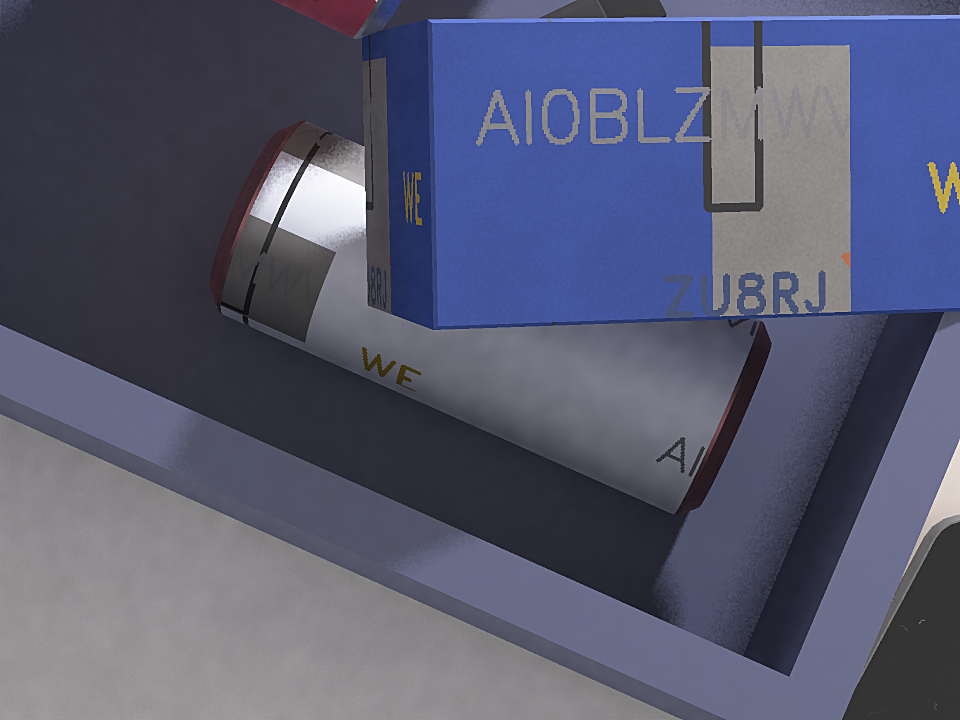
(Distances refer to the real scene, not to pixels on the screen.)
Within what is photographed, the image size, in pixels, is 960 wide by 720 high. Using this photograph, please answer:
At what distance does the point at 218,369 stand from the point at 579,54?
17.8cm

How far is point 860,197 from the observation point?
20.67 inches

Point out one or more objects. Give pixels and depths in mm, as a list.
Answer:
- can (502, 383): 602 mm

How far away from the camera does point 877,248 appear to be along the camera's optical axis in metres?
0.53

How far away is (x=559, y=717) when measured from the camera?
0.64m

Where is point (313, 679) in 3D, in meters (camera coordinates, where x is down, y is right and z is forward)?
(0.083, -0.043, 0.643)

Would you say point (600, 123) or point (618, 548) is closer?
point (600, 123)

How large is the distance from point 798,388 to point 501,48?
0.586ft

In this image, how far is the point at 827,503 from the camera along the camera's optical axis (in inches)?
23.55

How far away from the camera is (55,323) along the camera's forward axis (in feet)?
2.13

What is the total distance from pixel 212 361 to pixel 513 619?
0.16 m

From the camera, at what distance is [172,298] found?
652mm

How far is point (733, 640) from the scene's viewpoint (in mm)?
640

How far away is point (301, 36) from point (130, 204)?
6.4cm

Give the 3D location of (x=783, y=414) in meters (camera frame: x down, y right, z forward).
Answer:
(0.014, 0.079, 0.648)

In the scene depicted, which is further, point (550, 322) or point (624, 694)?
point (624, 694)

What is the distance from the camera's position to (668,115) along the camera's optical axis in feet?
1.69

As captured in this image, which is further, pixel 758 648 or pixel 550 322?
pixel 758 648
